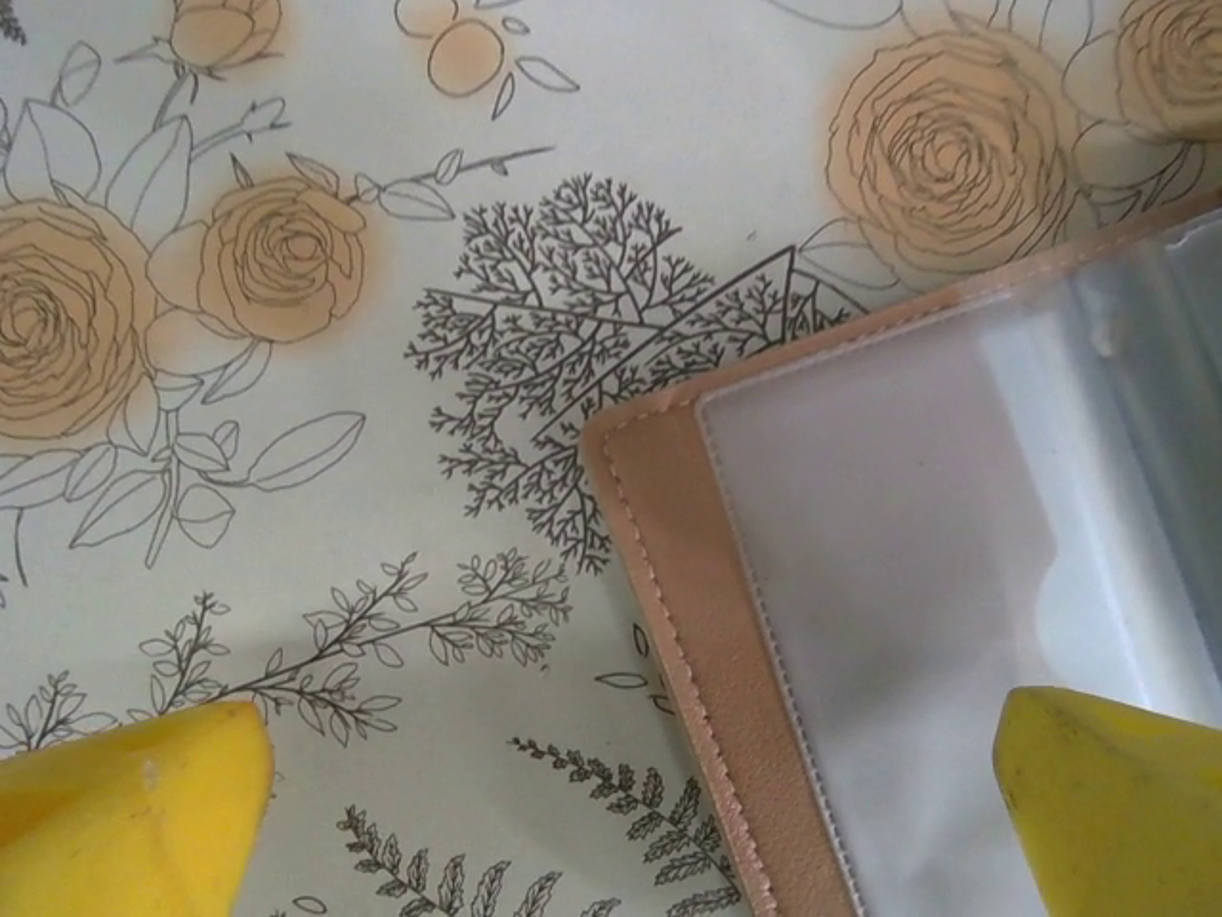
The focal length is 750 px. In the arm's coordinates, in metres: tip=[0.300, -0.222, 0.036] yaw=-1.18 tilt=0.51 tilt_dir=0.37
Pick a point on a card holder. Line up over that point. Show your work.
Card holder: pixel (948, 501)
Spot straight below the gripper: (629, 691)
Error right in the picture ≈ 0.050 m
Error up in the picture ≈ 0.028 m
Picture right, in the arm's axes = (cos(yaw), sin(yaw)) = (cos(-1.18), sin(-1.18)) = (0.381, -0.925)
Picture up, in the arm's axes = (-sin(yaw), cos(yaw)) = (0.925, 0.381)
Move = error right × picture right + error up × picture up = 0.050 × (0.381, -0.925) + 0.028 × (0.925, 0.381) = (0.045, -0.036) m
Goal = tip + move = (0.300, -0.222) + (0.045, -0.036) = (0.345, -0.258) m
Distance to move = √(0.045² + (-0.036)²) = 0.058 m
Lined up before moving (within 0.02 m)? 0.058 ≥ 0.02, so no
